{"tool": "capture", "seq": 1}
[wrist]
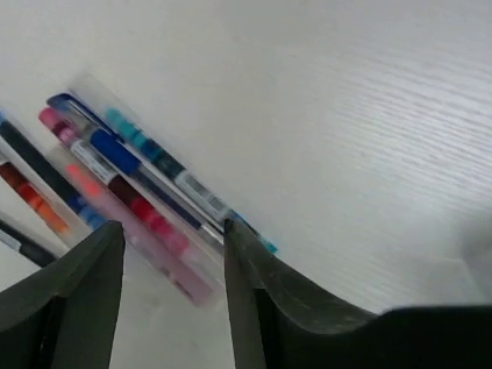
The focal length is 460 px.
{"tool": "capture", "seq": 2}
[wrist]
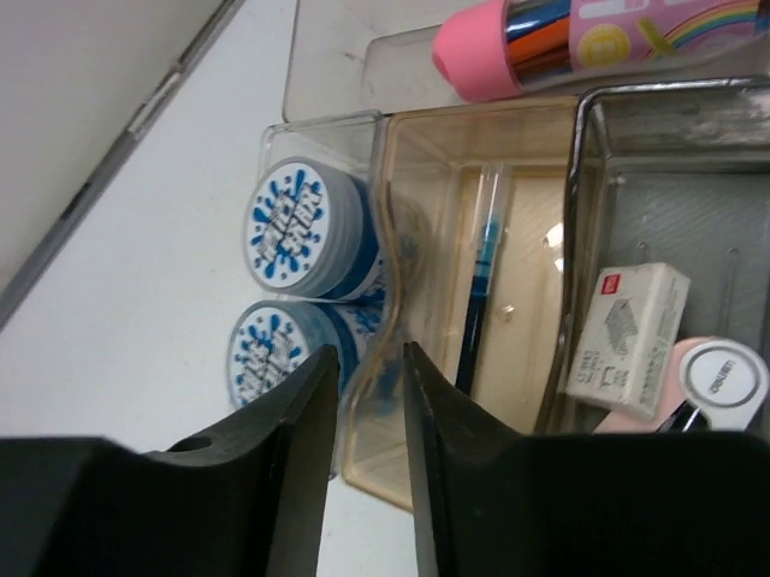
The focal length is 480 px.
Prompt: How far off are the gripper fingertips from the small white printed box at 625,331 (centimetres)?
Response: ~9.6 centimeters

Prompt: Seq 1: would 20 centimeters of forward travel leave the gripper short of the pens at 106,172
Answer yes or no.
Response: no

